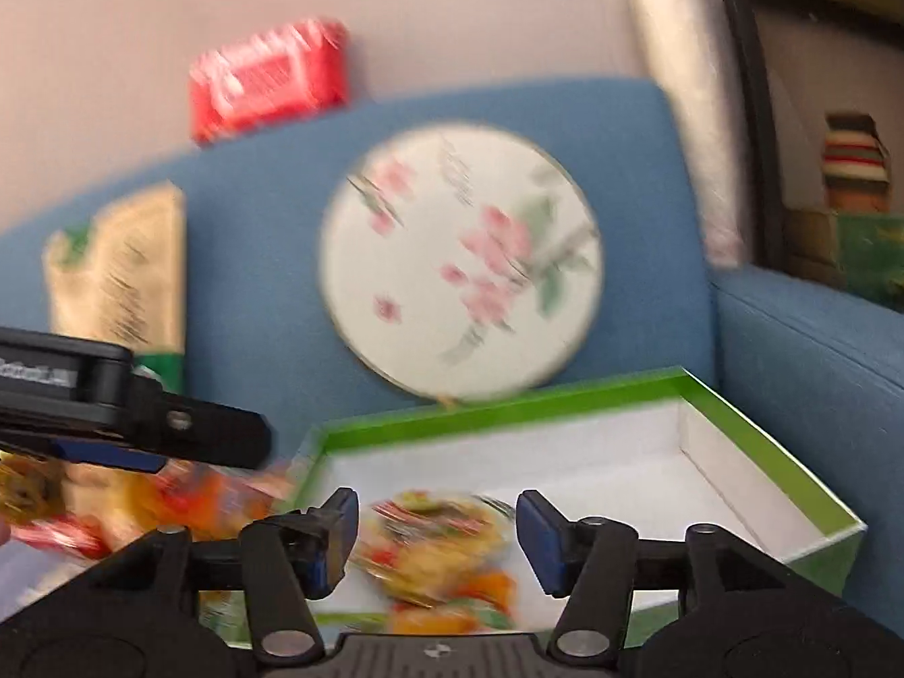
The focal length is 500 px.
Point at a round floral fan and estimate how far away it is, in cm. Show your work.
Position in the image: (461, 245)
Edges: (320, 261), (602, 261)
Size in pixels = 602 - 320 = 282 px
Physical size ~ 20.8 cm
Distance from the camera = focal length * physical size / size in pixels = 500 * 20.8 / 282 = 36.9 cm
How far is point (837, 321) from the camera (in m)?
0.24
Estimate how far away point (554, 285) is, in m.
0.34
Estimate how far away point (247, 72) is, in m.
0.40
